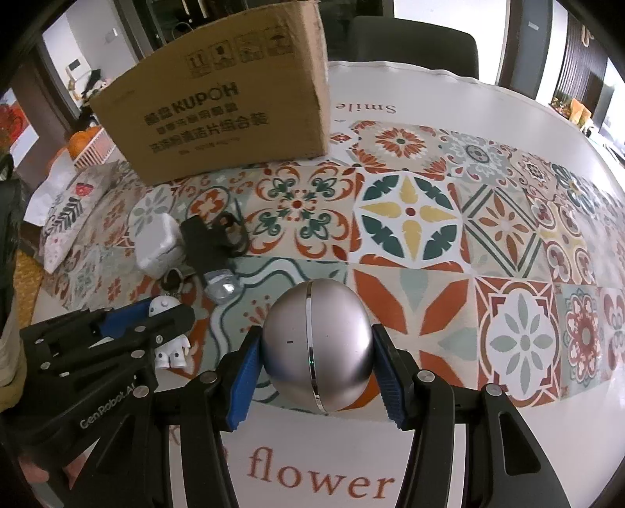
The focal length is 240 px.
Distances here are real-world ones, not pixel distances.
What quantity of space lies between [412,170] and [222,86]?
0.180 metres

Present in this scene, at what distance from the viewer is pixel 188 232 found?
6.42 inches

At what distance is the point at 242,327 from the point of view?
153 millimetres

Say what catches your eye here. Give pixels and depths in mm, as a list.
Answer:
- patterned mat (409, 219): 173 mm

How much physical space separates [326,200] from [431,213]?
8.5cm

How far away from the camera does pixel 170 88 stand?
5.14 inches

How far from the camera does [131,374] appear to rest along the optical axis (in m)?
0.070

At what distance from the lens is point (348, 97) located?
27.9 centimetres

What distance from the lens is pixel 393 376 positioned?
7.7 centimetres

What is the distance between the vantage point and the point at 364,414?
119mm

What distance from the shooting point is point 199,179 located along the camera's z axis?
23.3 cm

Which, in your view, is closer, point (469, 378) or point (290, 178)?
point (469, 378)

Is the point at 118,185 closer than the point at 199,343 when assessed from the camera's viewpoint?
No

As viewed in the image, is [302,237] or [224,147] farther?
[224,147]

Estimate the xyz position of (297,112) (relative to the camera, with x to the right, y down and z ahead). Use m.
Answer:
(-0.015, -0.127, 0.166)

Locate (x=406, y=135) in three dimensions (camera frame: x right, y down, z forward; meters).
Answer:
(0.100, -0.148, 0.222)

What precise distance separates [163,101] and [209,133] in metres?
0.058

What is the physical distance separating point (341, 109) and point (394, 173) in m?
0.143
